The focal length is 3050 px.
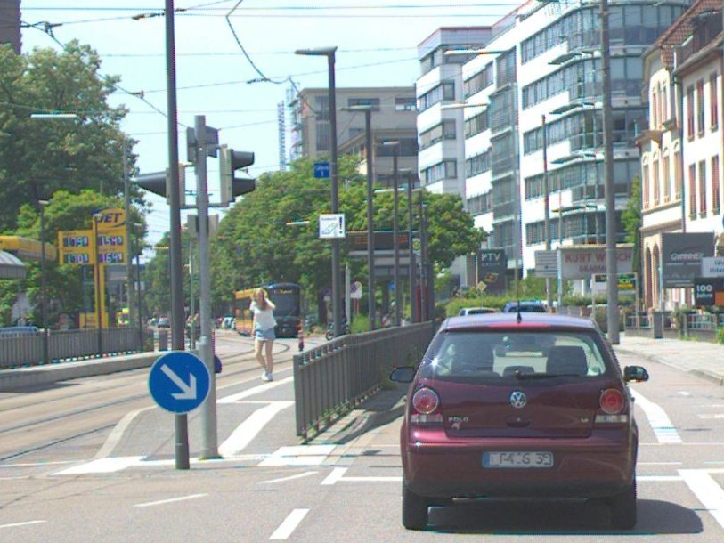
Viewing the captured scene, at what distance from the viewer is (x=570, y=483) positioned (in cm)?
1979

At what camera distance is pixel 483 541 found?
18.9 metres

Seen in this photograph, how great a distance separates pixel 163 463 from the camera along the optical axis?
28.3 meters

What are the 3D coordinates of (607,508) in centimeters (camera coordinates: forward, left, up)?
(2181, -176, -169)

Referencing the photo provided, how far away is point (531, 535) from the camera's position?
19.2 m

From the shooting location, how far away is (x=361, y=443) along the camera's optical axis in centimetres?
3071

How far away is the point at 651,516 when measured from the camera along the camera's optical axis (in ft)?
65.7

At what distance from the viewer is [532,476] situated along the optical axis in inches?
776

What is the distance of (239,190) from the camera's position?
95.1 ft

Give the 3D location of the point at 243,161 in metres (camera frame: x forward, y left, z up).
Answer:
(30.68, 1.18, 1.09)

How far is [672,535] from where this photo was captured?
63.2 feet

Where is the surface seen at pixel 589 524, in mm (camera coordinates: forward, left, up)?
(20109, -1502, -1667)
